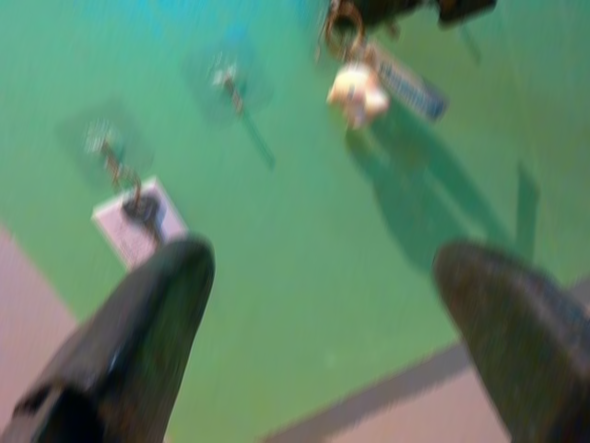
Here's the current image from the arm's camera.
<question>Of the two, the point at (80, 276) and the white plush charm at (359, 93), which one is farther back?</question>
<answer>the point at (80, 276)</answer>
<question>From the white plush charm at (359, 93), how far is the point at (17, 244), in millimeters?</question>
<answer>279 mm</answer>
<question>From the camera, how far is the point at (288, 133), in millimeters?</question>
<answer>304 mm</answer>
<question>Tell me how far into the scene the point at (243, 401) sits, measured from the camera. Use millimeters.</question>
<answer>385 mm</answer>
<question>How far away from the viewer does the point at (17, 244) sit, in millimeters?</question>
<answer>287 mm</answer>
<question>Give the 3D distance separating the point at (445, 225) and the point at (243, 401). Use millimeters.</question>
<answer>268 mm</answer>
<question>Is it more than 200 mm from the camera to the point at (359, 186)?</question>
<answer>yes</answer>
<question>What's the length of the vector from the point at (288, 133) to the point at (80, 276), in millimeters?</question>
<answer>205 mm</answer>
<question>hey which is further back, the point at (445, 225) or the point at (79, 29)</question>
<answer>the point at (445, 225)</answer>
